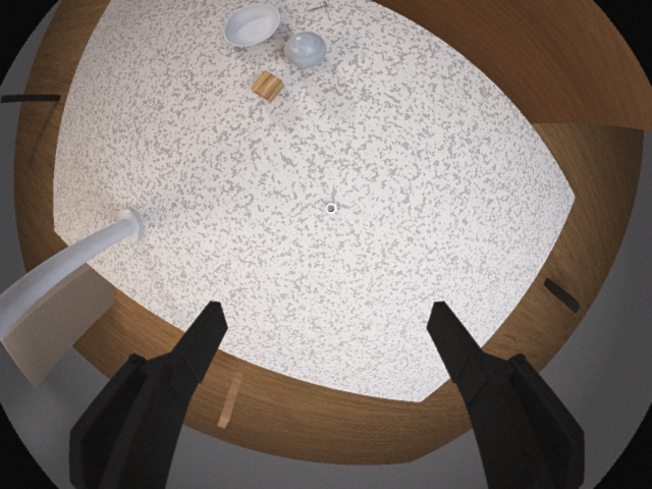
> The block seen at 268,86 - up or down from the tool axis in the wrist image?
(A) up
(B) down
A
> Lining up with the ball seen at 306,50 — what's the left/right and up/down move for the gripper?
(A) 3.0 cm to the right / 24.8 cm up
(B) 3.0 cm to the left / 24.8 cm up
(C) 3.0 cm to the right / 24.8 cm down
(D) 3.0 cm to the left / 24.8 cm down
B
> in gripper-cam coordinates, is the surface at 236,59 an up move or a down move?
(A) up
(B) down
A
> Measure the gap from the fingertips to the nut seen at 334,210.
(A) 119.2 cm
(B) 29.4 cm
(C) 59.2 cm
B
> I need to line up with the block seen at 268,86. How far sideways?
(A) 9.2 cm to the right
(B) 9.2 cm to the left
B
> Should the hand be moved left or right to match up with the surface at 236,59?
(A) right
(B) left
B
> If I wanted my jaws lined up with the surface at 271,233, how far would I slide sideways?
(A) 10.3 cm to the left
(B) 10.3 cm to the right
A
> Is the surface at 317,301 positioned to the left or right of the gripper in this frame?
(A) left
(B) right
A
